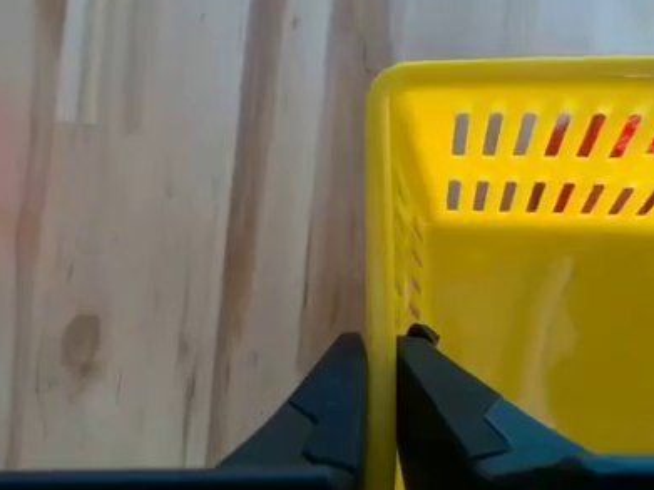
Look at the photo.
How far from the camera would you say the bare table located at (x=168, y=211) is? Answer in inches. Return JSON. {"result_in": 10.9}
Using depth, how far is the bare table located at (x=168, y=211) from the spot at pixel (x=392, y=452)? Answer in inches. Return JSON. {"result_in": 8.5}
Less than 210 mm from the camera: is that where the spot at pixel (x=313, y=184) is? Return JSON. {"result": false}
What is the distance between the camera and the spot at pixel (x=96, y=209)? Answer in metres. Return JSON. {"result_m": 0.268}
